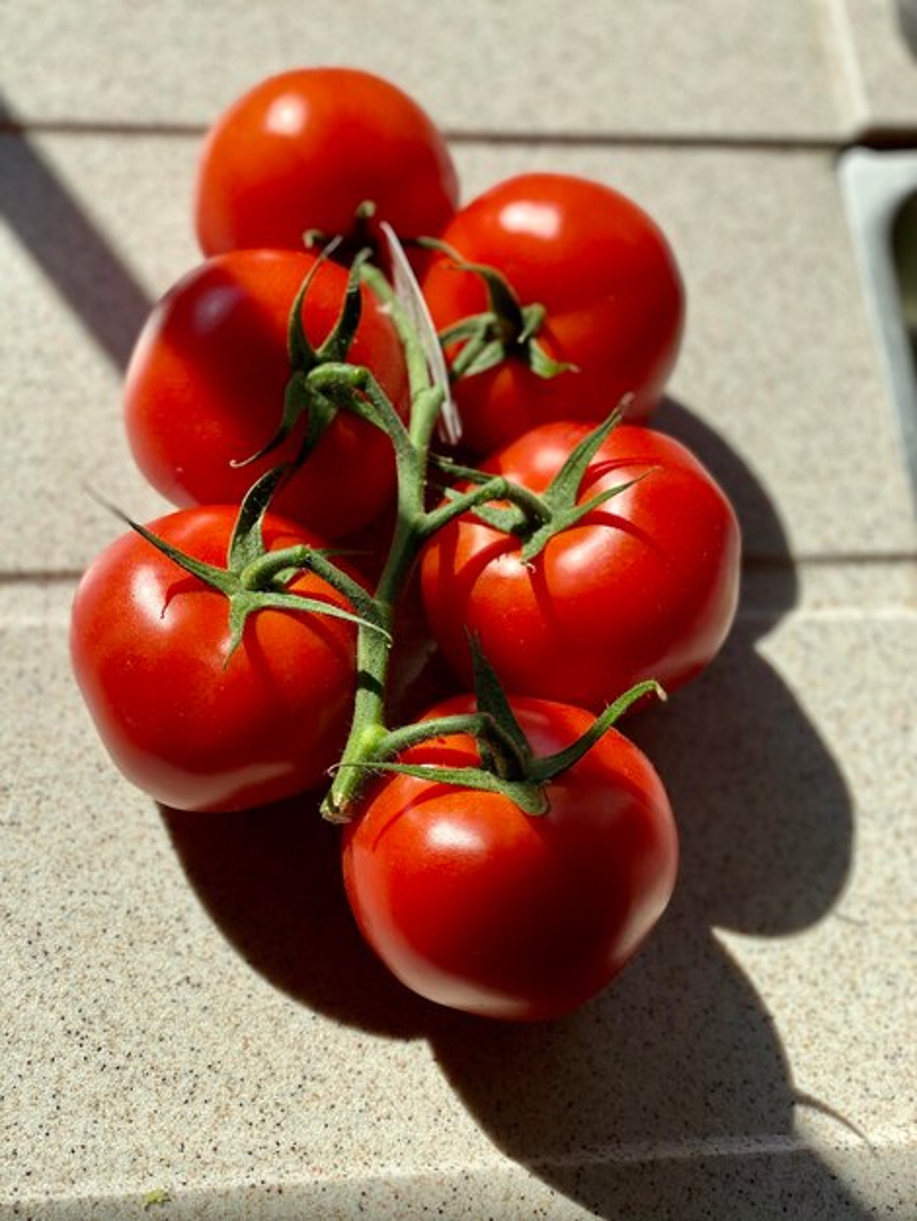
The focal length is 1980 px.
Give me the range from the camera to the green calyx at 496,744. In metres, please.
Maybe 0.391 meters.
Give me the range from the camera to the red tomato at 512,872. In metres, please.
Maybe 0.393 meters.
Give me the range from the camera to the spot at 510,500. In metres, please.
Maybe 0.426 meters.
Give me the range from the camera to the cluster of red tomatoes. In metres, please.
Maybe 0.432 meters.
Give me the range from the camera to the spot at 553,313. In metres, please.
Maybe 0.468 meters.
